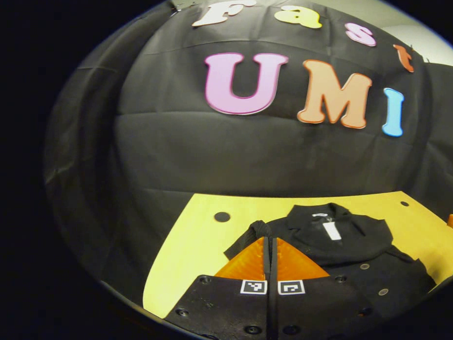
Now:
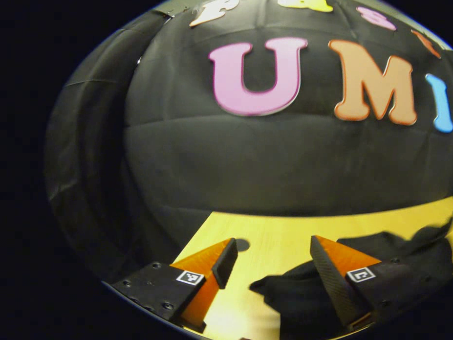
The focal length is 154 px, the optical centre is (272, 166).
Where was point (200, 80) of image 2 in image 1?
[194, 79]
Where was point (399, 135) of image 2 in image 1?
[349, 136]
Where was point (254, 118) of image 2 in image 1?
[236, 116]
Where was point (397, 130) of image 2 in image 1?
[347, 132]
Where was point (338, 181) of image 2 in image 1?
[297, 169]
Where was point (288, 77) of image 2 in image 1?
[267, 87]
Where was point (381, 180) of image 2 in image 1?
[333, 171]
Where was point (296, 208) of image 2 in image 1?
[263, 190]
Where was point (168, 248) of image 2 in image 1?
[149, 233]
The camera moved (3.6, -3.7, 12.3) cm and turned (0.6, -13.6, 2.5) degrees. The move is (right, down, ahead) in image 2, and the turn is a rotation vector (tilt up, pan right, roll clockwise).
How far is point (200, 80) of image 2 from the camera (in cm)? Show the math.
Match in image 1: (194, 79)
Lens distortion: too large to triangulate
Depth by eye ≈ 38.3 cm
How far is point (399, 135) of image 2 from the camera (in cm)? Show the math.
Match in image 1: (349, 136)
Lens distortion: too large to triangulate
Depth by eye ≈ 36.0 cm
